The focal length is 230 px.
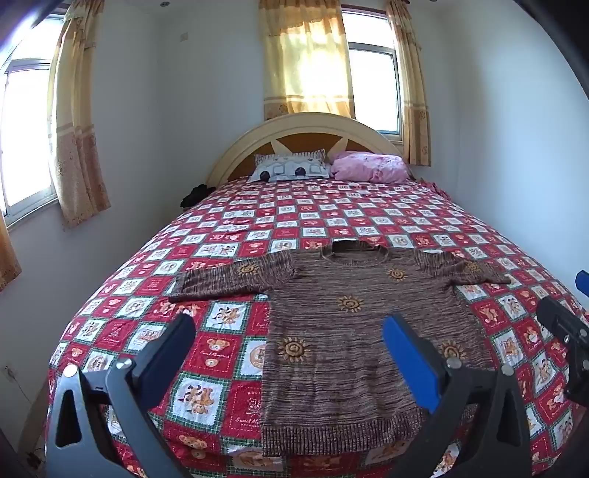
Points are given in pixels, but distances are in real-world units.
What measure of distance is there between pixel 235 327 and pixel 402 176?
152.1 cm

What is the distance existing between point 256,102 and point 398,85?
1327 millimetres

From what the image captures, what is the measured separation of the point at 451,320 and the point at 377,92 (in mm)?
2081

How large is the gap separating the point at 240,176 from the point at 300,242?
4.778ft

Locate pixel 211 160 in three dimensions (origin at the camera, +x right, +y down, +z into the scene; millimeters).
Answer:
(-707, -836, 1892)

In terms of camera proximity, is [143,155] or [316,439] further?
[143,155]

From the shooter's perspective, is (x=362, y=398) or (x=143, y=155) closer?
(x=362, y=398)

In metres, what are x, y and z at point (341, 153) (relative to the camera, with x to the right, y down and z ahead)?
(0.454, -0.823, 1.736)

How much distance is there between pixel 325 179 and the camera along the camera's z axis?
155.0 centimetres

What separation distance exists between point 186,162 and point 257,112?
82.3 centimetres

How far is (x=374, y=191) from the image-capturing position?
1.24 meters

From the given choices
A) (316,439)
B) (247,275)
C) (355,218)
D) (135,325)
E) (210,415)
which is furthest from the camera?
(355,218)

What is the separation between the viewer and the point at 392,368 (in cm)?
27.9

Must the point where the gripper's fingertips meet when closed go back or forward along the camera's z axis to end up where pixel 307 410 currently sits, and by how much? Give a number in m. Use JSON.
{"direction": "forward", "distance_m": 0.112}

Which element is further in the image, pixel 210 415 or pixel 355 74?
pixel 355 74

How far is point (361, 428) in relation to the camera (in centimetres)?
20.7

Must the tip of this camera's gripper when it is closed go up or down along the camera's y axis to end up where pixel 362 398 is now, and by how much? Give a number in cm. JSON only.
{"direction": "down", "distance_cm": 16.6}

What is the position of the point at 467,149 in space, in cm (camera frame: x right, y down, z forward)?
(179.4, -101.1, 153.3)

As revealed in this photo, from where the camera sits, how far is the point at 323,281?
0.50 metres

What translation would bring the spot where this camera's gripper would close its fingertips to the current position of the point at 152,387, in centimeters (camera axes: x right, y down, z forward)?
(-5.2, 1.8, -6.7)

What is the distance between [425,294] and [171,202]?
2292 millimetres

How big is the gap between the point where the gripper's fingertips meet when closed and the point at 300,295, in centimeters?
34.4

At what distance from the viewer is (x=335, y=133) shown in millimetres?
1688

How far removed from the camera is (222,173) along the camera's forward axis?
6.226 feet

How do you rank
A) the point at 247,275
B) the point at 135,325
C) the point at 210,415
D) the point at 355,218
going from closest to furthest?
1. the point at 210,415
2. the point at 135,325
3. the point at 247,275
4. the point at 355,218

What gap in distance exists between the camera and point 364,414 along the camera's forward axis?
0.22 metres

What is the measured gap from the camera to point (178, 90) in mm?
1567
